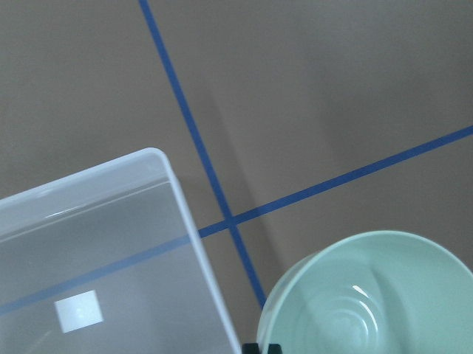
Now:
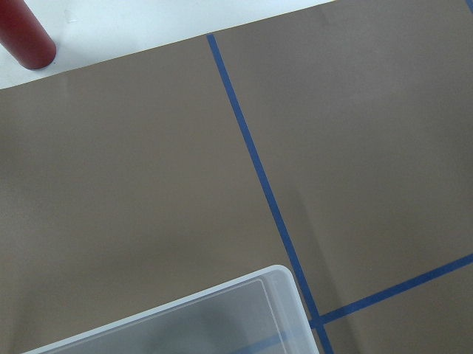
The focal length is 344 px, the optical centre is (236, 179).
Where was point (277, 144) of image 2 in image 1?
[222, 33]
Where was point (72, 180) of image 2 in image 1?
[7, 85]
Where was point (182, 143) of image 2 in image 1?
[118, 39]
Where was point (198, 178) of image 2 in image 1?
[137, 74]
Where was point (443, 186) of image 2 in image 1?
[407, 68]
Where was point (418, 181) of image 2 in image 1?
[379, 64]
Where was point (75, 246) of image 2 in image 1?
[15, 152]
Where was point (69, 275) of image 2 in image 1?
[12, 180]
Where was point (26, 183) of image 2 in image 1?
out of view
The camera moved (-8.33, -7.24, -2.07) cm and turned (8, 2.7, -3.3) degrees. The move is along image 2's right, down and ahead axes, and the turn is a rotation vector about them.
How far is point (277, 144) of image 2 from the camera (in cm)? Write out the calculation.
Match in image 1: (222, 33)
Lens distortion: small
Without the rotation = (222, 33) rotated by (-8, -2.7, 3.3) degrees = (213, 86)
Disparity in x = 213 - 277 = -64 px
Pixels from centre = 213 - 236 = -23 px
Depth = (focal length × move right - pixels from centre × move ahead) / disparity = (344 × (-8.33) - (-23) × (-2.07)) / (-64) = (-2865.52 - 47.61) / (-64) = -2913.13 / (-64) = 45.5 cm
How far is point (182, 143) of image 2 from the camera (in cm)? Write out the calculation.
Match in image 1: (118, 39)
Lens distortion: small
Without the rotation = (118, 39) rotated by (-8, -2.7, 3.3) degrees = (112, 84)
Disparity in x = 112 - 182 = -70 px
Pixels from centre = 112 - 236 = -124 px
Depth = (focal length × move right - pixels from centre × move ahead) / disparity = (344 × (-8.33) - (-124) × (-2.07)) / (-70) = (-2865.52 - 256.68) / (-70) = -3122.2 / (-70) = 44.6 cm
